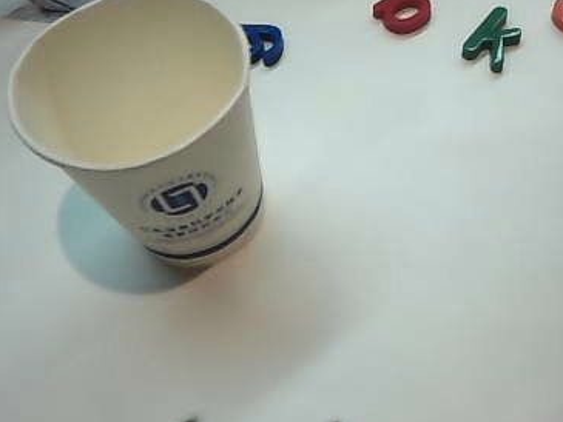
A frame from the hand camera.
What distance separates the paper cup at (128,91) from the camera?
Approximately 25.5 cm.
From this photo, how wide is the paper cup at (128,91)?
About 9.3 cm.
